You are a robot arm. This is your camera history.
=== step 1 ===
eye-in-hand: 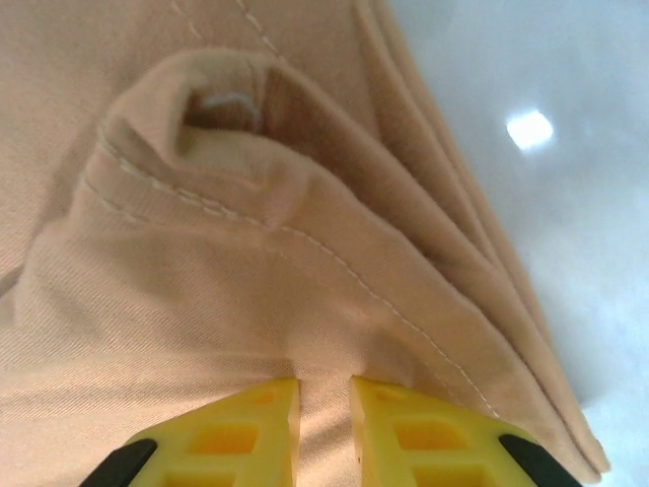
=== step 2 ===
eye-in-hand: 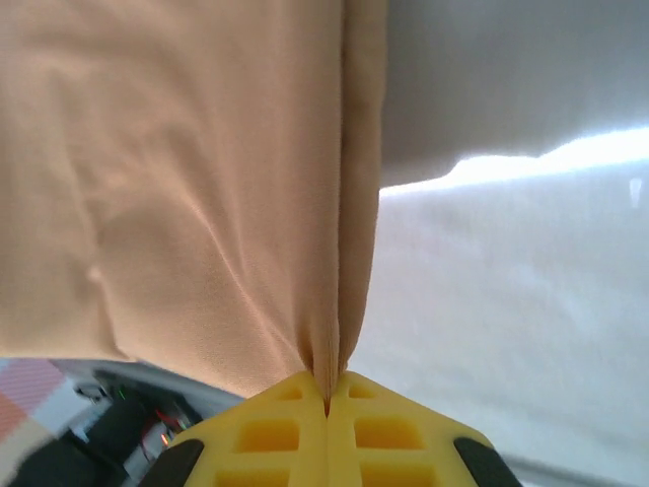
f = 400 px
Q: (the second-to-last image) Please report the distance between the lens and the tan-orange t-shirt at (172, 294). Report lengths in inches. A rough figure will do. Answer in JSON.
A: {"answer_in": 3}
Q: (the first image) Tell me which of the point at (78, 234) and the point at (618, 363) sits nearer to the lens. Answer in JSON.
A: {"answer": "point at (78, 234)"}
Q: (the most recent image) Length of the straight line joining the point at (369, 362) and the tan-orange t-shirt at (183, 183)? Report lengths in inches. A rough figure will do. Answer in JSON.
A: {"answer_in": 5}
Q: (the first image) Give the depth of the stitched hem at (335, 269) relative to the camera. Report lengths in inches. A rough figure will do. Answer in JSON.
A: {"answer_in": 3}
